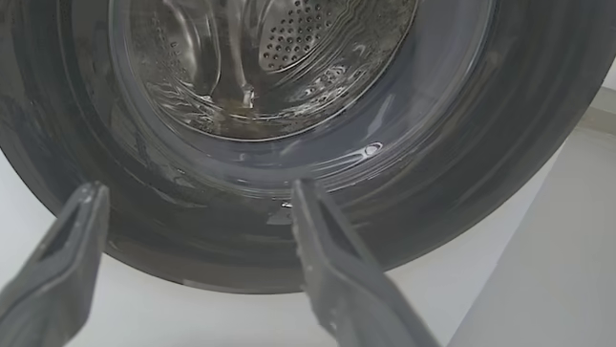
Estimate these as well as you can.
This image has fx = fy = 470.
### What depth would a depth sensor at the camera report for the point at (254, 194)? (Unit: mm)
around 462mm

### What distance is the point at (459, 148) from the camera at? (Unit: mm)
around 468mm

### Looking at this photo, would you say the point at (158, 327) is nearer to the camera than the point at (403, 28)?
no

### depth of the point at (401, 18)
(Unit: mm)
around 453mm

